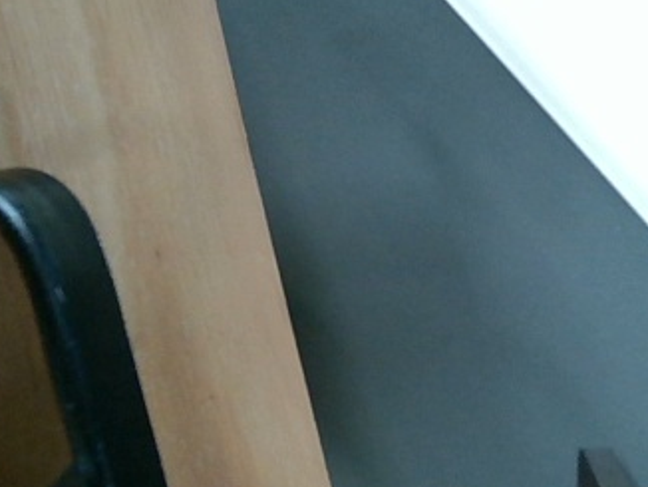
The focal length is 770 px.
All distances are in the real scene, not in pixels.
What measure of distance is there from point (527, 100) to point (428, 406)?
0.175 m

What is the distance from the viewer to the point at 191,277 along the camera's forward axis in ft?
0.688

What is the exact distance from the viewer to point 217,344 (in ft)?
0.703

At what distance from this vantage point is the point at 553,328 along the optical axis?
37.4 centimetres

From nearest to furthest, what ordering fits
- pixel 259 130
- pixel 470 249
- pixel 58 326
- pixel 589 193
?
pixel 58 326
pixel 589 193
pixel 470 249
pixel 259 130

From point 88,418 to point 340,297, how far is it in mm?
315

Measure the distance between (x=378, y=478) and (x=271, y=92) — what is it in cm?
22.8

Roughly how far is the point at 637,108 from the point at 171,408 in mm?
243

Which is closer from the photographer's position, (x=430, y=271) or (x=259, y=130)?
(x=430, y=271)

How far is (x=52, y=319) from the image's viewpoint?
11.9 cm

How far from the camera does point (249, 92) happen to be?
428 mm

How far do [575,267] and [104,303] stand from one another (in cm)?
28.3

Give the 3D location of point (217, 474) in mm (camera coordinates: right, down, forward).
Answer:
(-27, 60, 206)

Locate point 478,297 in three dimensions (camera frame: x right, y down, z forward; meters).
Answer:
(0.079, 0.027, 0.390)

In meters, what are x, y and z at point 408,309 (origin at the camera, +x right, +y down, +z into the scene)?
(0.046, 0.035, 0.412)

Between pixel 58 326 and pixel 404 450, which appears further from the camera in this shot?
pixel 404 450

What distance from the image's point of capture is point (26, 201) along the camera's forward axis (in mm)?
124

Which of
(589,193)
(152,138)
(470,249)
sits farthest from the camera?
(470,249)

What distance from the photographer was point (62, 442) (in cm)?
16.6

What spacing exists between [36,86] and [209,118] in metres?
0.064

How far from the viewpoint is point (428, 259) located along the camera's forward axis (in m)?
0.398

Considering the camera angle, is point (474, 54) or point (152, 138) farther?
point (474, 54)

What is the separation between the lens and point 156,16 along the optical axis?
213mm
